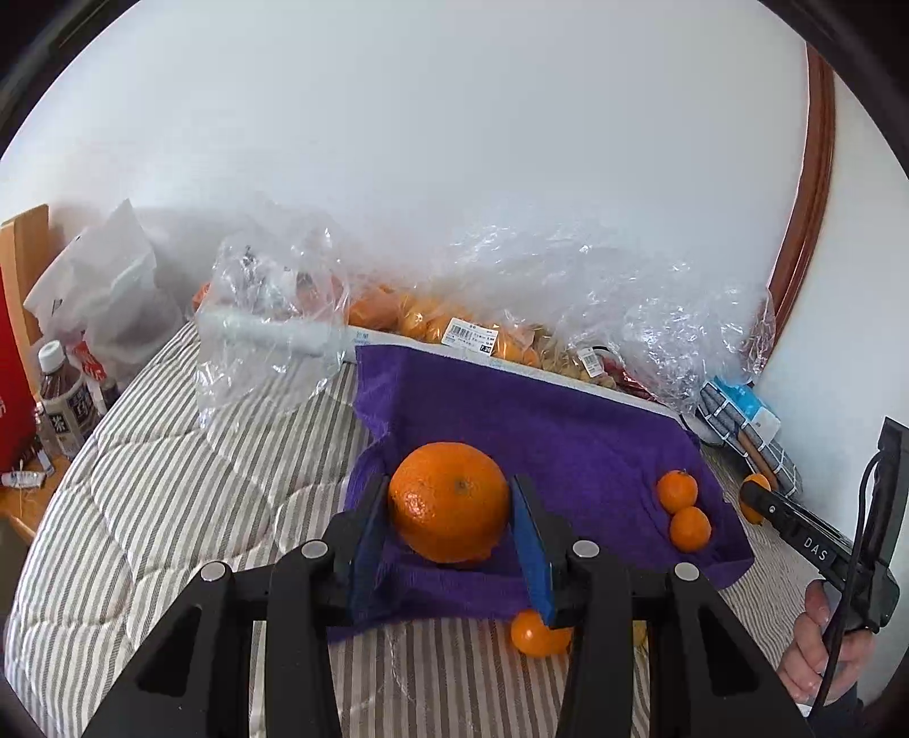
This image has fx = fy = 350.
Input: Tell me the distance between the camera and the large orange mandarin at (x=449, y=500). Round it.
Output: 10 centimeters
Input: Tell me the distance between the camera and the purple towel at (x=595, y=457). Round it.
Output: 30 centimeters
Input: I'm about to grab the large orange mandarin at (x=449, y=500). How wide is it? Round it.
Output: 4 centimeters
